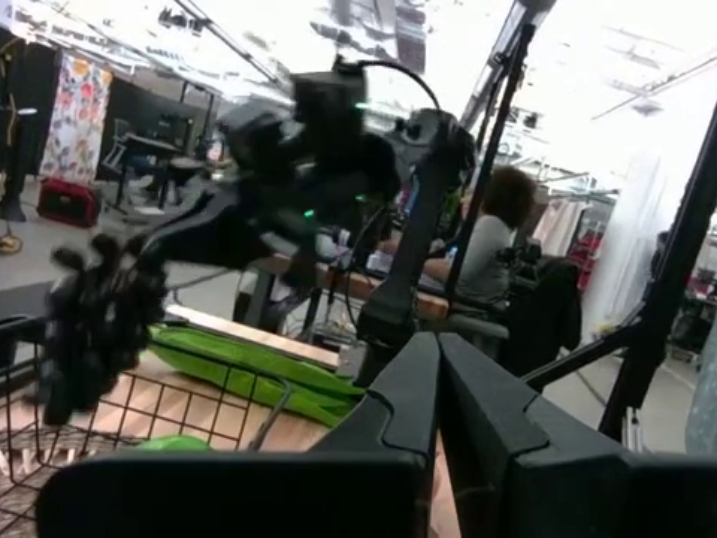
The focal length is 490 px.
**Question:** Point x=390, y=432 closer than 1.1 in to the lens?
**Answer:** No.

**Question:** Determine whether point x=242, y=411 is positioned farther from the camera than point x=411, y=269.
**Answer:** Yes.

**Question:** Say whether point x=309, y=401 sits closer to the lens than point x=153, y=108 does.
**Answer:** Yes.

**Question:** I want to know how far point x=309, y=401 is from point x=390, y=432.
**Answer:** 24 in.

